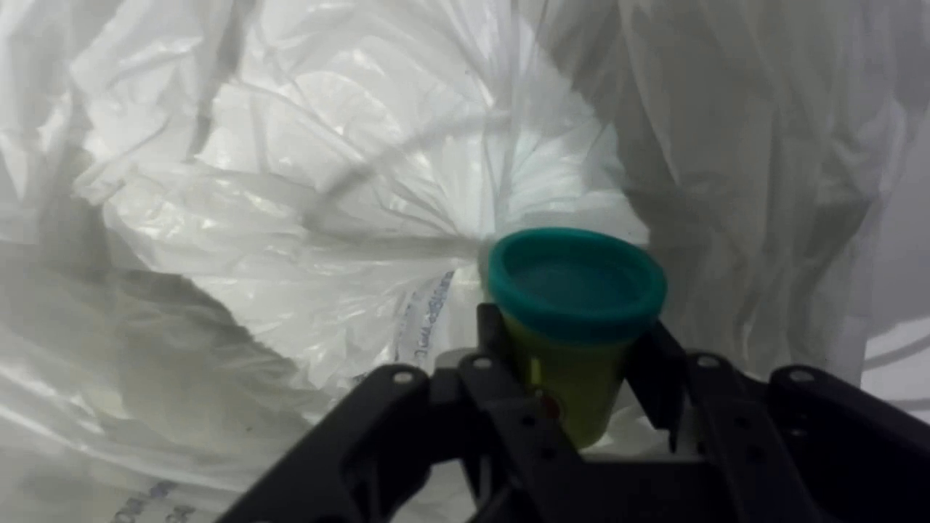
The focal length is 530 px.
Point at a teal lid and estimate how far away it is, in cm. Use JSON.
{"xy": [577, 282], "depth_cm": 15.6}
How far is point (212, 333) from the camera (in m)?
0.207
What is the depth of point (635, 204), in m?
0.178
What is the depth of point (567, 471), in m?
0.084
